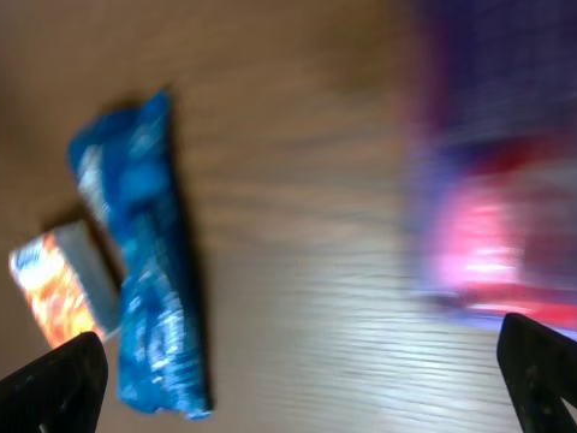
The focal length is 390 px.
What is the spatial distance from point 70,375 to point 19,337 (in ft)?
0.97

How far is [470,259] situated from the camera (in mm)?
168

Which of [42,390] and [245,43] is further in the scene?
[245,43]

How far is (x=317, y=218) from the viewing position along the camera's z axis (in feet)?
0.63

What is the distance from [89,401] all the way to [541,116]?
0.17 m

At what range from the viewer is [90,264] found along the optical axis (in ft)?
0.78

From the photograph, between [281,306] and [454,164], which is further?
[281,306]

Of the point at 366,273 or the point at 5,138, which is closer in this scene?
the point at 366,273

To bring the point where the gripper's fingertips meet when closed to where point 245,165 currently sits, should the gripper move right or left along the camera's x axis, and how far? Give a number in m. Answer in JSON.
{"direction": "left", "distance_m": 0.022}

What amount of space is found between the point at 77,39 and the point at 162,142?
86 millimetres

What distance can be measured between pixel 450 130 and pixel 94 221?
213mm

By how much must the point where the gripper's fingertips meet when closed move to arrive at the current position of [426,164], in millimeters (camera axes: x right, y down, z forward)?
(58, -57, 71)

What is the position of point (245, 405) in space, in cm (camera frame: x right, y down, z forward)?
(-2.6, 11.7, 24.0)

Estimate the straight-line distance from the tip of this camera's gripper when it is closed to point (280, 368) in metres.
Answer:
0.14

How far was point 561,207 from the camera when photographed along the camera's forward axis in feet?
0.49

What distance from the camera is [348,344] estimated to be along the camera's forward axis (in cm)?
20.2

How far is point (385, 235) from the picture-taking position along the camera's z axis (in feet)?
0.59

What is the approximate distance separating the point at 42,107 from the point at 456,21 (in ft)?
0.78

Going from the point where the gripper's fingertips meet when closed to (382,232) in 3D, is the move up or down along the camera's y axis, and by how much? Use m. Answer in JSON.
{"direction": "up", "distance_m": 0.027}

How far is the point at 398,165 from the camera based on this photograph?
6.71 inches

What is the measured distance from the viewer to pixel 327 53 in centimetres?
16.9

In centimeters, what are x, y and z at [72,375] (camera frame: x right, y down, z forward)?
(-4.6, 3.4, 8.3)

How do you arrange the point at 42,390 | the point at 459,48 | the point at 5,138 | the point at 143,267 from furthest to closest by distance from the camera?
the point at 5,138 → the point at 143,267 → the point at 459,48 → the point at 42,390

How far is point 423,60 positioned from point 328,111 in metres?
0.04

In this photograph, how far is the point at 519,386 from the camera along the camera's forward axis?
0.284 ft

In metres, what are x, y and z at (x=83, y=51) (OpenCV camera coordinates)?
(-0.115, -0.093, 0.218)

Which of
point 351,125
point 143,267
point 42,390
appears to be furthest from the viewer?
point 143,267
